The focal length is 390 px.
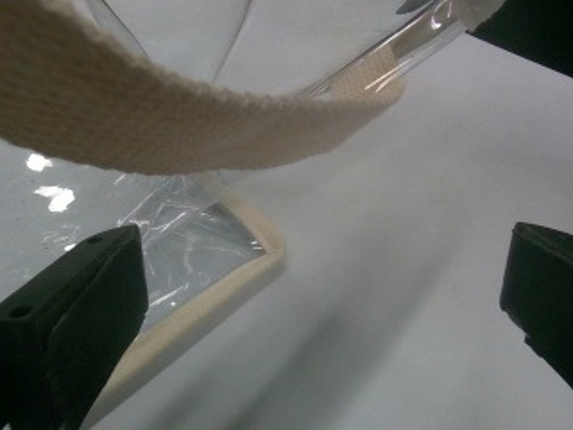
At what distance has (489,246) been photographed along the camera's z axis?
230mm

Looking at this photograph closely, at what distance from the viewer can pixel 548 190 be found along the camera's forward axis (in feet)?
0.954

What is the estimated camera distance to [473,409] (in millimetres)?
156

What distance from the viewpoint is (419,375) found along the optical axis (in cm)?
16.1

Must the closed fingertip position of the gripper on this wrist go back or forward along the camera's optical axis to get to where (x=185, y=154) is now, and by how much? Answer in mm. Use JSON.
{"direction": "back", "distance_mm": 52}

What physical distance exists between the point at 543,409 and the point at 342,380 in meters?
0.089

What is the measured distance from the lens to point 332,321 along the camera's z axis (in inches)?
6.70

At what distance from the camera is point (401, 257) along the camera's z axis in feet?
0.682

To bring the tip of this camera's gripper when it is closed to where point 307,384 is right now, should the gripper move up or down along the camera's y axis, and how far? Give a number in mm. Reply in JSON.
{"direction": "down", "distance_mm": 57}

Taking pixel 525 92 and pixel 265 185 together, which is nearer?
pixel 265 185

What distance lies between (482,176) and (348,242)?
0.462 feet

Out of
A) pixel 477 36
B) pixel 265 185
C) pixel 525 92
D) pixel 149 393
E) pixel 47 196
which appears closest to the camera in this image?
pixel 149 393

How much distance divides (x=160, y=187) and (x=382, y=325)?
0.414ft

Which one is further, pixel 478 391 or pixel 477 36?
pixel 477 36

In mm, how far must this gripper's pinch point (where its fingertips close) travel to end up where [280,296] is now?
68

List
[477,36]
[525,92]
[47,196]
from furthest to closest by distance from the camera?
[477,36] → [525,92] → [47,196]

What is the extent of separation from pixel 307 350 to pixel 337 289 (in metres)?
0.036

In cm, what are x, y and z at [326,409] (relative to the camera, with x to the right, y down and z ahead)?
(1.5, 7.2, 14.3)

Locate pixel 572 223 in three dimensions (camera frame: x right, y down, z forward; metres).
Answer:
(0.198, 0.006, 0.268)

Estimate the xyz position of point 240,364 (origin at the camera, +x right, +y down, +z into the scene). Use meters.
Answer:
(-0.017, 0.057, 0.148)

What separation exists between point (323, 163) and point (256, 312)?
11.8cm

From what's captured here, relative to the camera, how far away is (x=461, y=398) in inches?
6.23

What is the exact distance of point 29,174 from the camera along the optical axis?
0.188 metres

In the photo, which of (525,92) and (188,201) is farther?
(525,92)

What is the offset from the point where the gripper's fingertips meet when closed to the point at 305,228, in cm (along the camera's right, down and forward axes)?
(0.1, 0.0, 9.4)

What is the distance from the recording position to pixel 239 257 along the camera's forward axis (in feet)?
0.589

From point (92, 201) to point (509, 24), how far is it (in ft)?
2.011
